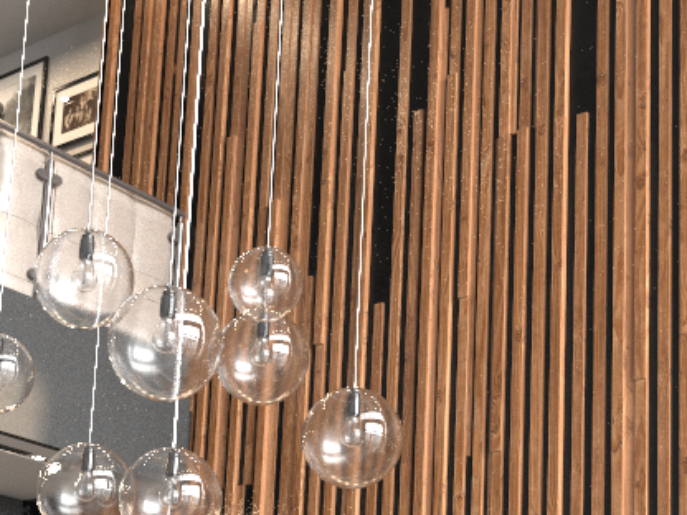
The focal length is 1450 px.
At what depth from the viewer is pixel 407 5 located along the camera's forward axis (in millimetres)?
6660

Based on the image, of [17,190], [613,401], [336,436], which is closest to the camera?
[336,436]

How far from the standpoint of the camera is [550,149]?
5.96 meters

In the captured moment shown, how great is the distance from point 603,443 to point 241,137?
2.55 meters

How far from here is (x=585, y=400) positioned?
18.0 feet

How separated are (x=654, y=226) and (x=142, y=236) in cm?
240

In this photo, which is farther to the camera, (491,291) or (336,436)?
(491,291)

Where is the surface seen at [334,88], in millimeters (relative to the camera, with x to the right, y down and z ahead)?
(-49, -737, 6745)

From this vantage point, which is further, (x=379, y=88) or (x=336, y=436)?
(x=379, y=88)

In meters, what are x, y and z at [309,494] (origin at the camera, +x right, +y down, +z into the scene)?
(-0.14, 1.00, 6.09)

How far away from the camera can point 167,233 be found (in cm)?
693

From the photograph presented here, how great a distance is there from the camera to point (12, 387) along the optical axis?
3.23m

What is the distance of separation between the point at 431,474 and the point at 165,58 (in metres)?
2.89

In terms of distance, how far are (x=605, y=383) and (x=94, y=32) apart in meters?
4.54

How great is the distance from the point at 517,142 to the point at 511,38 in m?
0.47

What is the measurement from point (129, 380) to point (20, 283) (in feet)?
11.1

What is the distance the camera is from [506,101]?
6.14 metres

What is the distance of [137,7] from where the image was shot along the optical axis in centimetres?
783

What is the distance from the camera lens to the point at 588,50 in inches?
237

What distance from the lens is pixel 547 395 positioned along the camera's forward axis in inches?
220

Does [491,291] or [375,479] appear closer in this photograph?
[375,479]

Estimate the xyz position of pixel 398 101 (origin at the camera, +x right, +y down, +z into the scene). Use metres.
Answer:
(0.23, -0.65, 6.51)

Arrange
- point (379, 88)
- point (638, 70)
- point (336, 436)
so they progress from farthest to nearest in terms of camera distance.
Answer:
point (379, 88), point (638, 70), point (336, 436)
